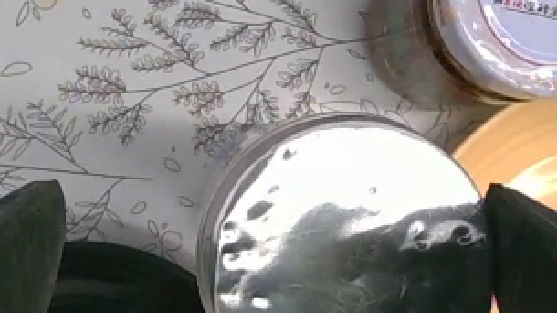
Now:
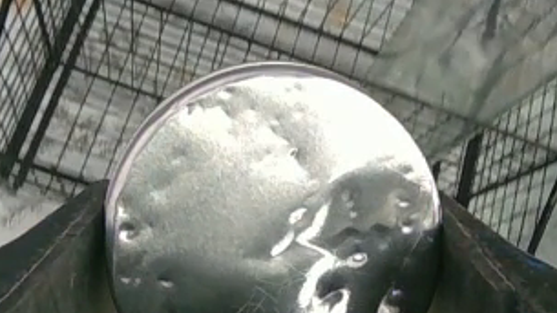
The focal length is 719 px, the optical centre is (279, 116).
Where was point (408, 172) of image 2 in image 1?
moved
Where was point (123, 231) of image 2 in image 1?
moved
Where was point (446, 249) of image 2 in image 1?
on the gripper
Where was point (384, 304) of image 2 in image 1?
moved
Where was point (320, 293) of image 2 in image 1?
moved
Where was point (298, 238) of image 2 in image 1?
moved
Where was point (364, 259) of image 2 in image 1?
moved
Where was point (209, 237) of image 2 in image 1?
moved
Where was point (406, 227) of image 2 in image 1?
moved
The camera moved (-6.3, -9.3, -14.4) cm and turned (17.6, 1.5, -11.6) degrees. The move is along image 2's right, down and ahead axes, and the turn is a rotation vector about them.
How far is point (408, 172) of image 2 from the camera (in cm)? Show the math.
In image 1: it moved, so can't triangulate
Depth by eye ~ 11.9 cm
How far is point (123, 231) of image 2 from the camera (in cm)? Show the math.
In image 1: it moved, so can't triangulate
Depth by eye ~ 11.4 cm
